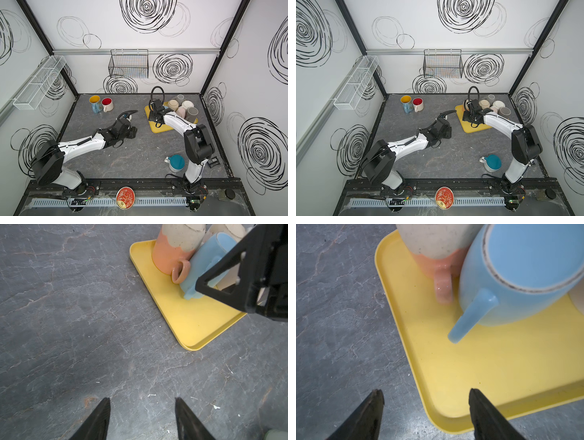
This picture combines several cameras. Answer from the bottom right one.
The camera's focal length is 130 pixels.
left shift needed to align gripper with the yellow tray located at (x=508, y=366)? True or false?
false
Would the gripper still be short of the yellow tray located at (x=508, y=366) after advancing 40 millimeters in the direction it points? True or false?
true
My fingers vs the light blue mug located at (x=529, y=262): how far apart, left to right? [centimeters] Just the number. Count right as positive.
5.8
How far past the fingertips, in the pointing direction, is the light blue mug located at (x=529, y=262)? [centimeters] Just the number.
1.7
